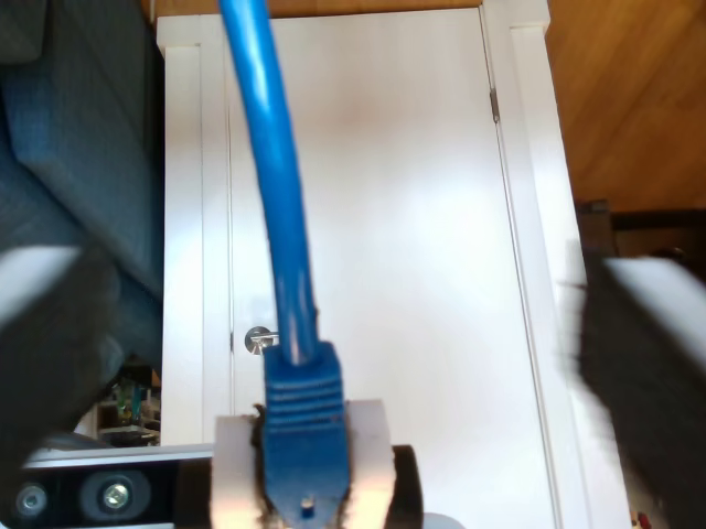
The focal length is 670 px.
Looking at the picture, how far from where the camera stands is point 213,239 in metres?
1.409

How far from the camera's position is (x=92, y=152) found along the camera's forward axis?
1117 mm

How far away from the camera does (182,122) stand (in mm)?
1495

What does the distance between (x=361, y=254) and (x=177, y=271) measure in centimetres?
38.9

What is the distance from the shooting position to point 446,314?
143.8 centimetres

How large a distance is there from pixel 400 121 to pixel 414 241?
302 mm

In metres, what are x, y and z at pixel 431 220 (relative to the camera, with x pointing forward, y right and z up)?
(1.505, 0.159, 0.093)

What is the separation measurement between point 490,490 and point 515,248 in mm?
520

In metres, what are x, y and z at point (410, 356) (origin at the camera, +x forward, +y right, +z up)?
(1.402, 0.104, -0.197)

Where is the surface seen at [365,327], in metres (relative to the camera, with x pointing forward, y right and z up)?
(1.416, 0.010, -0.139)

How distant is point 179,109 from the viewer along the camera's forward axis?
1.507 meters

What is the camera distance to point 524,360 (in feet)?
4.657

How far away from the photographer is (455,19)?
5.565 feet

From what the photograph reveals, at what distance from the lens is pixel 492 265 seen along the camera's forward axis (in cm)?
148.5

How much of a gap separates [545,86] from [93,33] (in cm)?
103.8

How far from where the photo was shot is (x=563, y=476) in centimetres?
134.4

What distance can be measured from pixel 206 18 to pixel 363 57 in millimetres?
382

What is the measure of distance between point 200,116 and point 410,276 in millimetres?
590
